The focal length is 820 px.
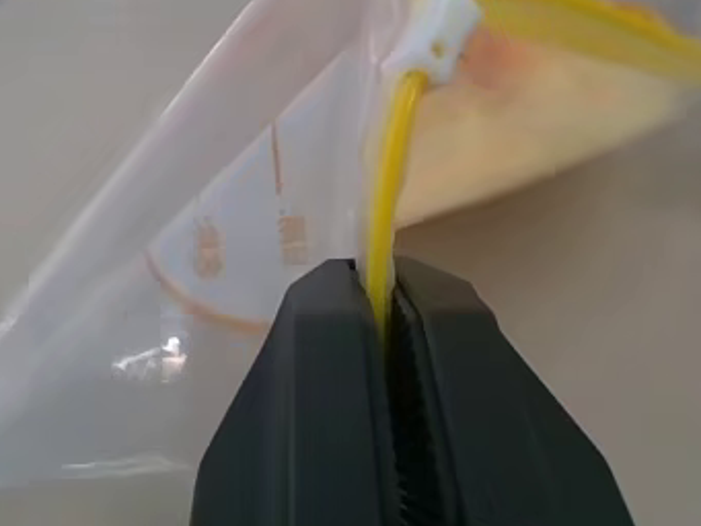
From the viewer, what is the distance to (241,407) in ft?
0.237

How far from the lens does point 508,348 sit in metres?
0.075

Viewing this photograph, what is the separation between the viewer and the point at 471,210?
0.685ft

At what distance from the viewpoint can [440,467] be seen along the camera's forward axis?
6.5 cm

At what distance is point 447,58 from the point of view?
89 mm

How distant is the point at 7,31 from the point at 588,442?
357 millimetres

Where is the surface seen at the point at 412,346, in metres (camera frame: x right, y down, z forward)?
(0.006, 0.008, 0.076)

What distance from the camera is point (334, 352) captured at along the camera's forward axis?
7.3 cm

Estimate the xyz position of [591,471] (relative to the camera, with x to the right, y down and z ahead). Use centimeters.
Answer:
(1.9, 1.7, 6.7)

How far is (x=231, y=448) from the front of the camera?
6.8 centimetres

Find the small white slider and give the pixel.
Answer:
(432, 31)

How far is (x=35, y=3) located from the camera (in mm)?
362
